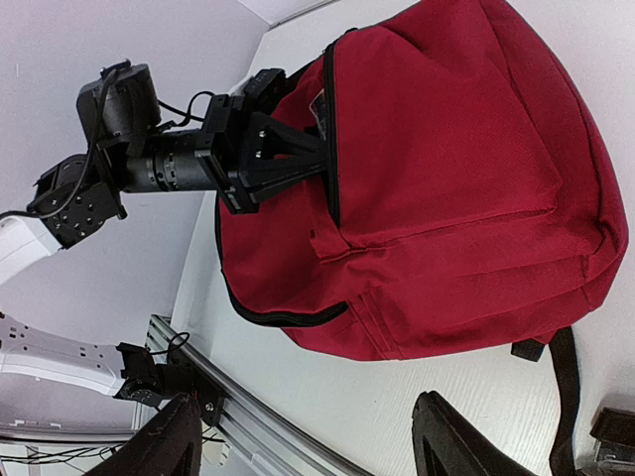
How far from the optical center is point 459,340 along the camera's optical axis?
238 mm

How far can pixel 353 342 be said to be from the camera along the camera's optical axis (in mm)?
266

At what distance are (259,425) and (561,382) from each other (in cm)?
37.2

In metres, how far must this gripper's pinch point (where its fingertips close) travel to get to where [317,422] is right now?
0.327

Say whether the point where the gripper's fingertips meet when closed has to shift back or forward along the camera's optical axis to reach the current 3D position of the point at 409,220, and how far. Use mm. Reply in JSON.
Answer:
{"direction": "forward", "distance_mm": 101}

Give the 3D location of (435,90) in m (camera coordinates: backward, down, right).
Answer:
(-0.189, -0.091, 0.077)

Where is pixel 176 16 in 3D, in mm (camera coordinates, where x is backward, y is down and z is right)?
(-579, -469, -284)

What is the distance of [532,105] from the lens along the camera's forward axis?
0.167 meters

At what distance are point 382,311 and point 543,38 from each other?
35.6cm

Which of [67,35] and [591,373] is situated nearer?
[591,373]

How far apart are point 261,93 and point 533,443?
0.405m

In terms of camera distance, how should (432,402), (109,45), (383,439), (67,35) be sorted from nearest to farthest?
(432,402) → (383,439) → (67,35) → (109,45)

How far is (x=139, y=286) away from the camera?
0.630 m

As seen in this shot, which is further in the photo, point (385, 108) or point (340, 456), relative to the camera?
point (340, 456)

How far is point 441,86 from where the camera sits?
0.612 ft

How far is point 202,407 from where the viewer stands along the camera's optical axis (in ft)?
1.584

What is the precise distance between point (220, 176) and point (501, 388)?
0.303 metres

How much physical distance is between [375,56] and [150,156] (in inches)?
7.94

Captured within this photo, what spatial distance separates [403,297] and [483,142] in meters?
0.120

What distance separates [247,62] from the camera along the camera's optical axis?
724 mm

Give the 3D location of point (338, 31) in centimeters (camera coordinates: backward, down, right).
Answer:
(-53.0, -36.8, 5.0)

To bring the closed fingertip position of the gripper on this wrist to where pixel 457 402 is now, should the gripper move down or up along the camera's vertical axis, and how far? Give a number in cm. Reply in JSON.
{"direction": "down", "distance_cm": 10.2}

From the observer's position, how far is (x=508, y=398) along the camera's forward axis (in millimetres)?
245

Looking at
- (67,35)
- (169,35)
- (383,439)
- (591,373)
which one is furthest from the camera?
(169,35)

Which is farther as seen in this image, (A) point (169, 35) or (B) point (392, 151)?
(A) point (169, 35)

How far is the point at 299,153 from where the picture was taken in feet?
0.933

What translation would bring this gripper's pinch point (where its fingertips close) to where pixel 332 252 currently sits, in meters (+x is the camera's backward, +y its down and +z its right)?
(-0.142, -0.042, 0.013)
